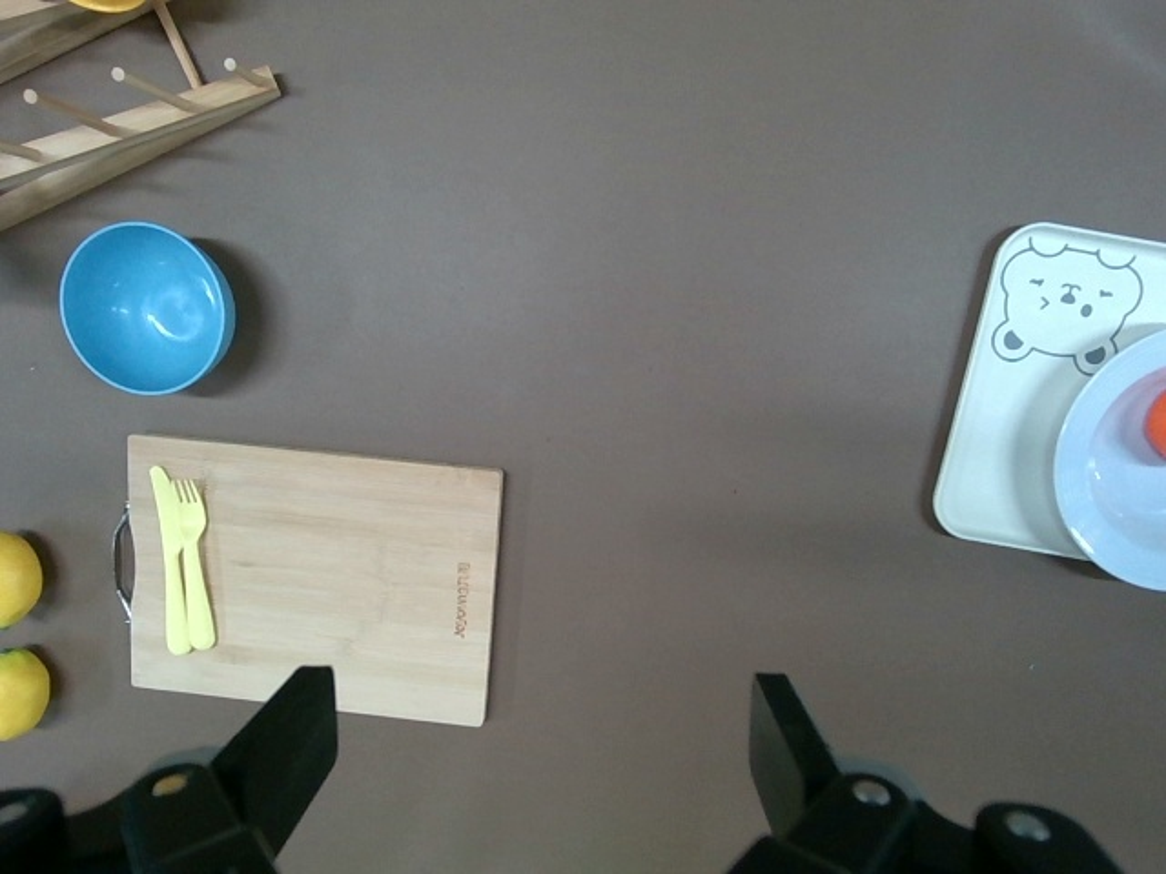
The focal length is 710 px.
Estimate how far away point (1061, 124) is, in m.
0.560
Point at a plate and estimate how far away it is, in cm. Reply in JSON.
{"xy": [1114, 494], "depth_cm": 59.6}
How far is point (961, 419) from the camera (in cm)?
59.2
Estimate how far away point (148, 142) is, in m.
0.560
